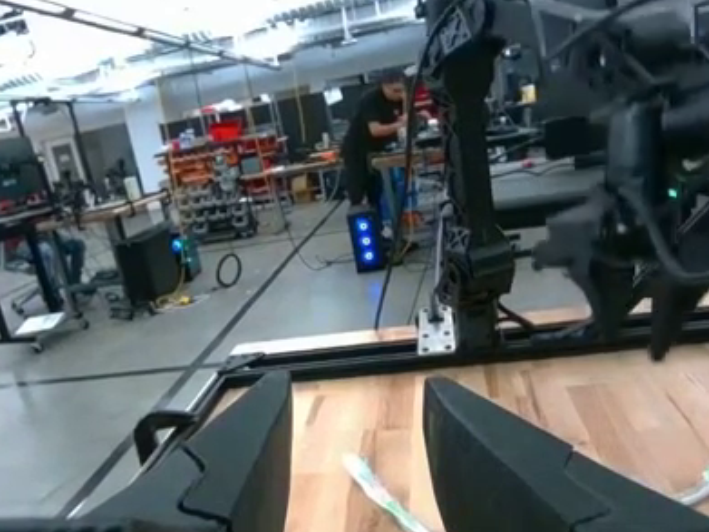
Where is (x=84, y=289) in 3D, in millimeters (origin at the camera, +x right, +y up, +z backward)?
(-1700, -147, -3547)

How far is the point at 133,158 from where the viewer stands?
468.7cm

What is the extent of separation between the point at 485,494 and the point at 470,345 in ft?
1.919

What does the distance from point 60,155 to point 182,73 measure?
3.839 feet

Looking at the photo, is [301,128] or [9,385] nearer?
[9,385]

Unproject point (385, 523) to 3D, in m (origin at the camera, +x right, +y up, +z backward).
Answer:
(0.022, -0.188, -0.423)

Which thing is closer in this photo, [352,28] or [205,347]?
[205,347]

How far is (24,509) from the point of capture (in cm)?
178.1

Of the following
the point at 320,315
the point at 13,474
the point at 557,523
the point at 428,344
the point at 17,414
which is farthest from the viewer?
the point at 320,315

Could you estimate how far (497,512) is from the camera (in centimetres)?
7.4

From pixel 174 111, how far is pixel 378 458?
4745 millimetres

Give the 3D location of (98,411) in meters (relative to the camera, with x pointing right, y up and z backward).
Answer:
(-1.068, -0.604, -2.334)

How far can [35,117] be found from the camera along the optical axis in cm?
444.4

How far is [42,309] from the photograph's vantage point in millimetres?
3550

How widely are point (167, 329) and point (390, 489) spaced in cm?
281.1

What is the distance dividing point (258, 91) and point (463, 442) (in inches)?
198.35

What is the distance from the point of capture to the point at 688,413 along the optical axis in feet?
1.639

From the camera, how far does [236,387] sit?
66.4cm

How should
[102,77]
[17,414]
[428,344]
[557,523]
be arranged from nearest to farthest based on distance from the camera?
[557,523] → [428,344] → [17,414] → [102,77]

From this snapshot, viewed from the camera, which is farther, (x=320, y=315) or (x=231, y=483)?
(x=320, y=315)

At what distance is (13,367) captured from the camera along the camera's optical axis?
9.390 feet

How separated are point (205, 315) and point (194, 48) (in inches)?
97.74

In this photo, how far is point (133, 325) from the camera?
317.5 cm
